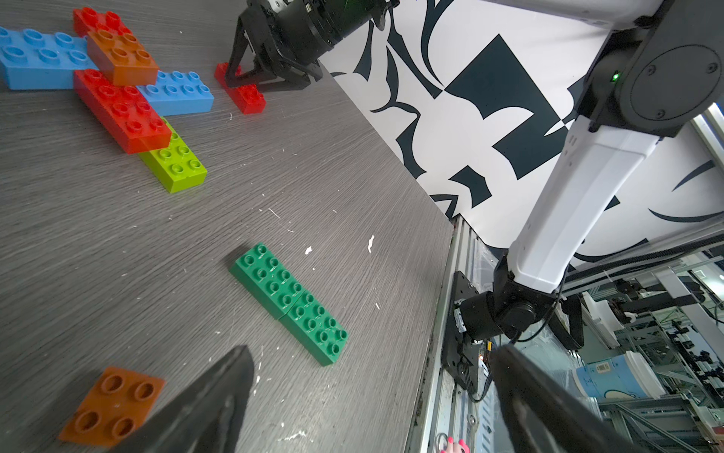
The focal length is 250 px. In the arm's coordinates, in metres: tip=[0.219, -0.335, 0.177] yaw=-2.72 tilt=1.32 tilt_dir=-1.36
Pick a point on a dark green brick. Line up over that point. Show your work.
Dark green brick: pixel (257, 269)
Where the gripper would land: (228, 420)
Gap right in the image: about -0.020 m, after correcting for the viewing angle (in raw pixels, the point is right of the landing spot)
Gap up in the image: about 0.099 m
Image right, in the arm's axes = (cos(yaw), sin(yaw)) = (cos(-2.72), sin(-2.72)) = (-0.912, -0.409)
Image up, in the arm's axes = (-sin(yaw), cos(yaw)) = (0.409, -0.912)
Move = gap right * image right + gap up * image up = -0.020 * (-0.912, -0.409) + 0.099 * (0.409, -0.912) = (0.059, -0.082) m
Target = tip + move = (0.219, -0.335) + (0.059, -0.082) = (0.278, -0.417) m
Length of the move = sqrt(0.059^2 + (-0.082)^2) = 0.101 m
Lined up to begin with (within 0.02 m)? 0.101 >= 0.02, so no
